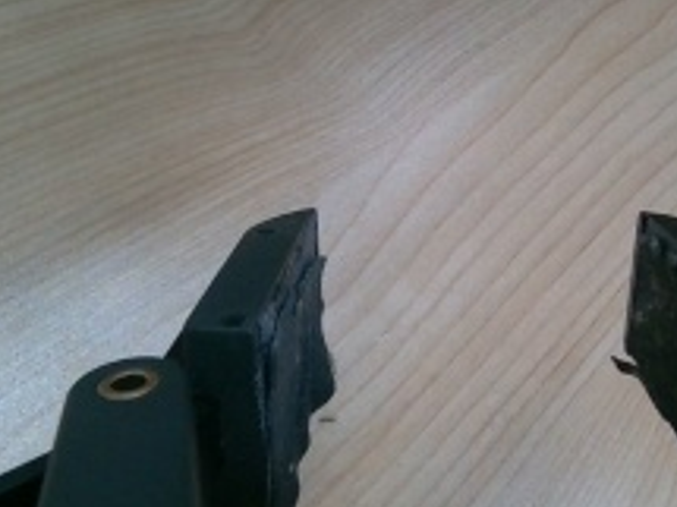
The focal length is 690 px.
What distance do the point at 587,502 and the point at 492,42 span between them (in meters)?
0.13

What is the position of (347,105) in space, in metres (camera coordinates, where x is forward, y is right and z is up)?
(0.181, 0.003, 0.039)

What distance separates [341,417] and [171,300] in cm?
4.4

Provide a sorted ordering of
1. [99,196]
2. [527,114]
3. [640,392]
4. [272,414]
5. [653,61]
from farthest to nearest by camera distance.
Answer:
[653,61]
[527,114]
[640,392]
[99,196]
[272,414]

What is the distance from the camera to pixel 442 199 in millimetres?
179

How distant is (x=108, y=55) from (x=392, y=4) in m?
0.08

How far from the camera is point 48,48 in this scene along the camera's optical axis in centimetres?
16.3

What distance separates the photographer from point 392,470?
0.484ft

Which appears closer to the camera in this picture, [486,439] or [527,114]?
[486,439]

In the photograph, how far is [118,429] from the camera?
0.07 metres

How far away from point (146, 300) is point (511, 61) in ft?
0.42

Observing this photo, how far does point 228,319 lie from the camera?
0.08 m

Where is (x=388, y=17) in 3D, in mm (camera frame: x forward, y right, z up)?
(197, 15, 68)

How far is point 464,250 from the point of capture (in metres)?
0.17

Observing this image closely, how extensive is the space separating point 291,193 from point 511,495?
0.286 ft

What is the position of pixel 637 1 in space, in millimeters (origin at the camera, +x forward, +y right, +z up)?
(236, 108, 91)

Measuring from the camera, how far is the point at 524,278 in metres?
0.18

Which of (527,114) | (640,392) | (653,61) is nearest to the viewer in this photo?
(640,392)

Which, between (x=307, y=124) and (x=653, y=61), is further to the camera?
(x=653, y=61)

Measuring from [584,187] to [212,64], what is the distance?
0.11m

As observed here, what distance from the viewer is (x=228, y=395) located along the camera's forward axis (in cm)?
7.6

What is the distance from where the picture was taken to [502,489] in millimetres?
153

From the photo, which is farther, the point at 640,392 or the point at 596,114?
the point at 596,114
